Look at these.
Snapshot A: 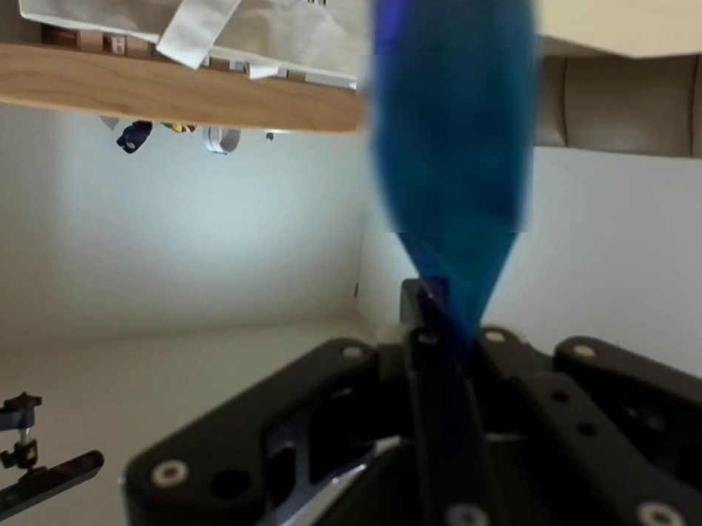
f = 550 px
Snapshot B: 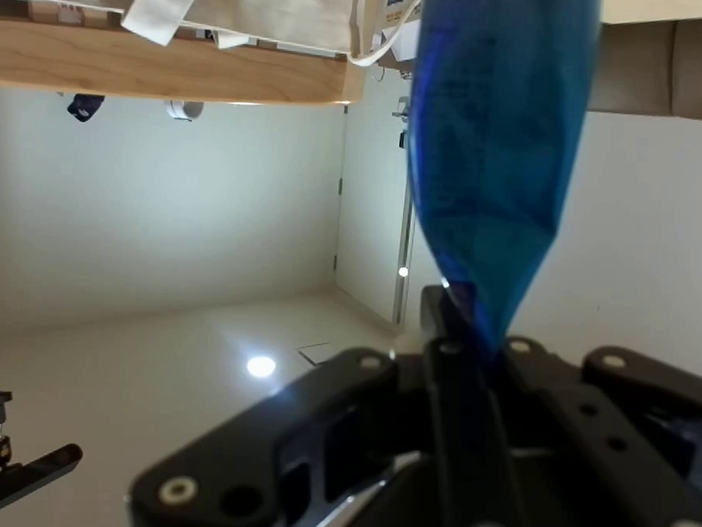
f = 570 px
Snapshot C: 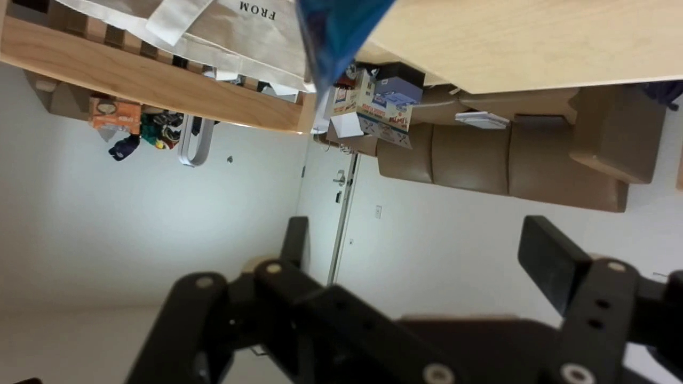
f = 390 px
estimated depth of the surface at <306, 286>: 10.5 centimetres.
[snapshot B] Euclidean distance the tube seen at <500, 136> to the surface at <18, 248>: 378.9 centimetres.
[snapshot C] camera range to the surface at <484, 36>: 38.4 centimetres.
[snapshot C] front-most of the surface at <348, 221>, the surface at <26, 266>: The surface at <26, 266>.
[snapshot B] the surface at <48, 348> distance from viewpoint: 351.2 centimetres.
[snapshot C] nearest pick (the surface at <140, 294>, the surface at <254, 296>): The surface at <254, 296>.
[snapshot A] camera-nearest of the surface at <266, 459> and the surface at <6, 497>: The surface at <266, 459>.
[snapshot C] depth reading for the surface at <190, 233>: 381.7 centimetres.
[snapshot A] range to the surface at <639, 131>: 209.1 centimetres.
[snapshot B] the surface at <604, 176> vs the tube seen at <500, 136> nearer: The tube seen at <500, 136>.
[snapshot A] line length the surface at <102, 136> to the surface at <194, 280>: 119.5 centimetres.
